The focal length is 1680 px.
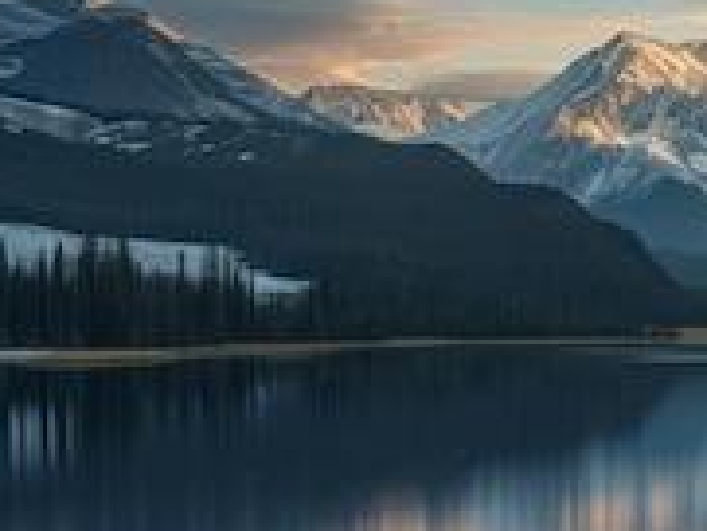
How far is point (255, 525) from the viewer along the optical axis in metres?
61.5

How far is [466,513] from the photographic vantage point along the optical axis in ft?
210

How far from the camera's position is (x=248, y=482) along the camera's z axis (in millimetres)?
75659

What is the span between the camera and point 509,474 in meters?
78.2

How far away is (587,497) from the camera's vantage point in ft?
225

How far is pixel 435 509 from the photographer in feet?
214
